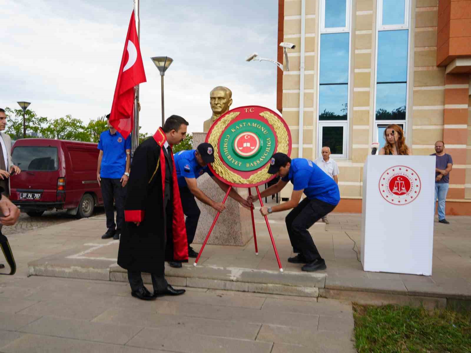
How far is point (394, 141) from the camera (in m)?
4.625
